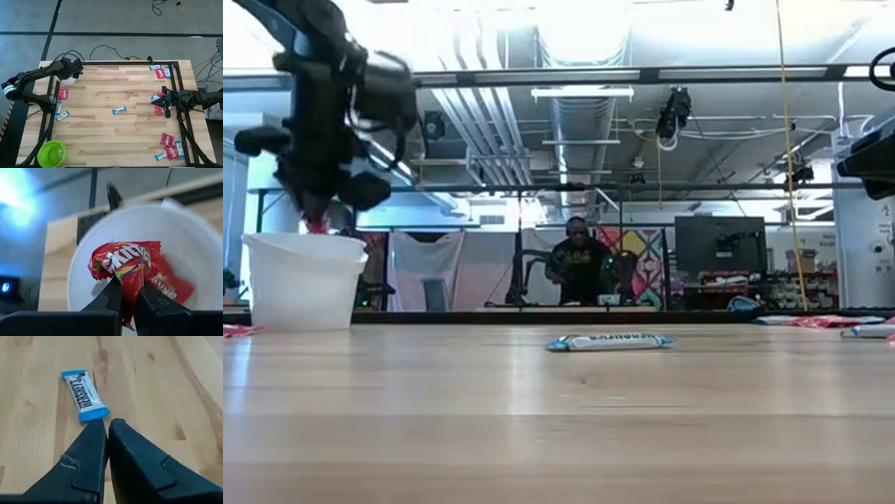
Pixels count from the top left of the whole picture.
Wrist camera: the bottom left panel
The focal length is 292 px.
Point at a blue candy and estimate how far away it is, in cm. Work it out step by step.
Pixel: (85, 394)
Opposite edges: (73, 399), (96, 390)
Size in the image = √((96 − 73)² + (399 − 390)²) = 25 px
Real size ≈ 2.9 cm
Distance from the camera = focal length × real size / size in the image = 292 × 2.9 / 25 = 33.9 cm
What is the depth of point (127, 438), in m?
0.09
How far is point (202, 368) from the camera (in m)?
0.39
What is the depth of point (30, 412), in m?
0.33
